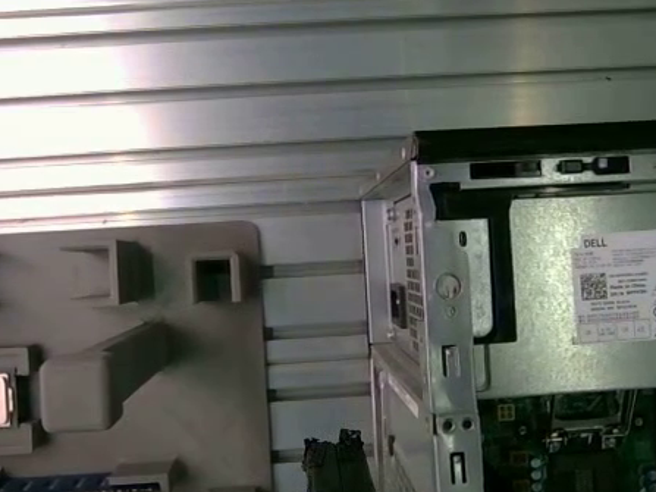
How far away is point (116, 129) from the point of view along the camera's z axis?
0.373 m

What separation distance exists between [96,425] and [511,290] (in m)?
0.169

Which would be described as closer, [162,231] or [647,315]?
[647,315]

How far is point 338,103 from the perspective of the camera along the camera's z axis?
38.2cm

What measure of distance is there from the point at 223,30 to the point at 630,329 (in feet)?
0.972

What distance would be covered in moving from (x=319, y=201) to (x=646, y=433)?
0.832ft

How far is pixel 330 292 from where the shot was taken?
0.379 meters

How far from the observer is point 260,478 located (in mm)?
369

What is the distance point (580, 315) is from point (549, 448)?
0.576 ft

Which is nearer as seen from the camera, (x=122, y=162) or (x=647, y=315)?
(x=647, y=315)

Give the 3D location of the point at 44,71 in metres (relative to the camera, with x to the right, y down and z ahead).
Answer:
(-0.187, -0.115, 0.371)

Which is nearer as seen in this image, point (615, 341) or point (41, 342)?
point (615, 341)

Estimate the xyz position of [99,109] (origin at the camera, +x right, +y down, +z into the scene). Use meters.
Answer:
(-0.150, -0.090, 0.373)

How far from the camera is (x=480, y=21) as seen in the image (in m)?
0.390

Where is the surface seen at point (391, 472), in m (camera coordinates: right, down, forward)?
(0.033, 0.120, 0.312)

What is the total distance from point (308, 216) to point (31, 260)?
180 millimetres

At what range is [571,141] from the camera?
21.6cm

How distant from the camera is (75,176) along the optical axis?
0.371 metres

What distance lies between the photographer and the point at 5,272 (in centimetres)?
36.1

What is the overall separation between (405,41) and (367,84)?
0.039 m

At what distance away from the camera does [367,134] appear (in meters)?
0.383
